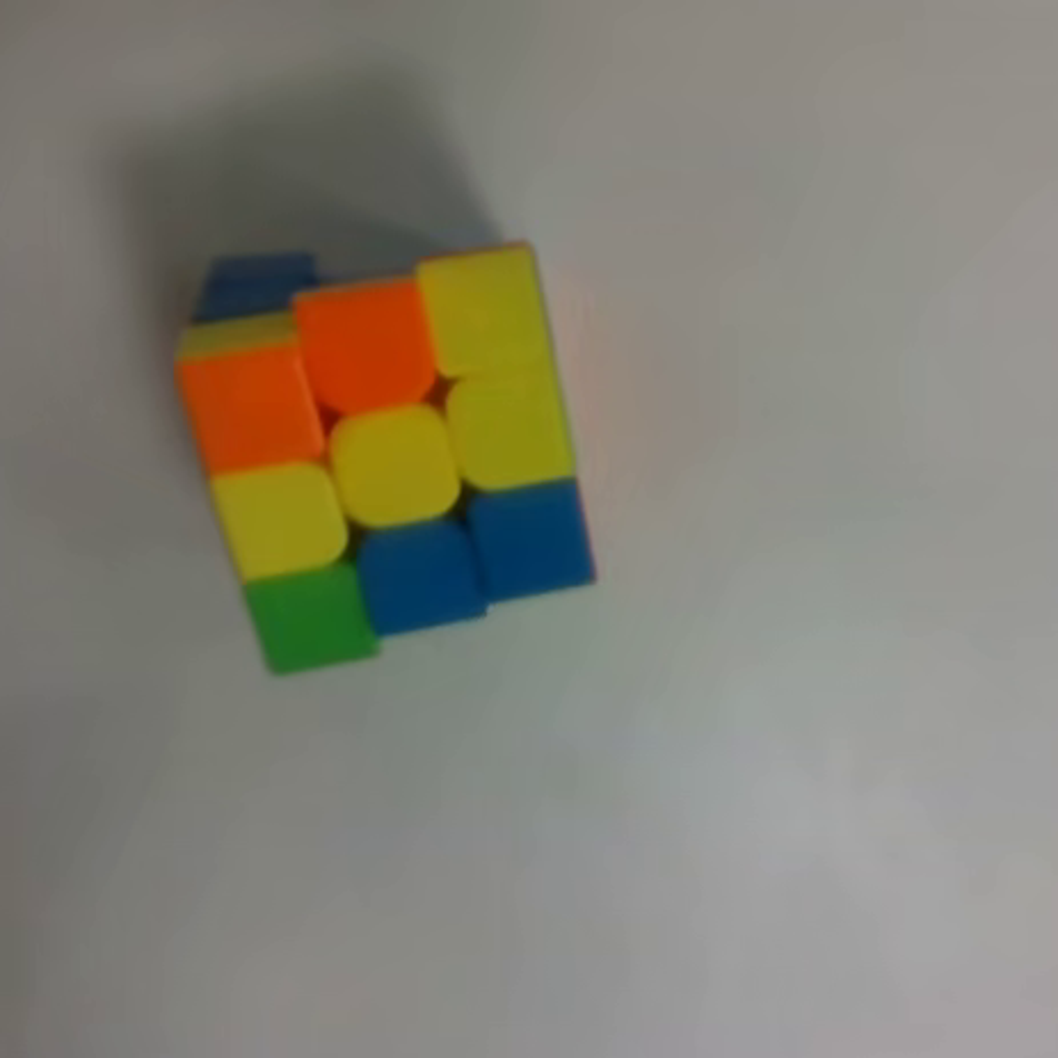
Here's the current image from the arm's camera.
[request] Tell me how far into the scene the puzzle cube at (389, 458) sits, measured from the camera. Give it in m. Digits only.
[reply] 0.214
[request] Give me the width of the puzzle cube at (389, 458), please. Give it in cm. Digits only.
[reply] 5.4
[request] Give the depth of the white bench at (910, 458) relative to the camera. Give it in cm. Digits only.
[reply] 28.7
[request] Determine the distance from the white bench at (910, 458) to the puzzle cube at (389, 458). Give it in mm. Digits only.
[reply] 120
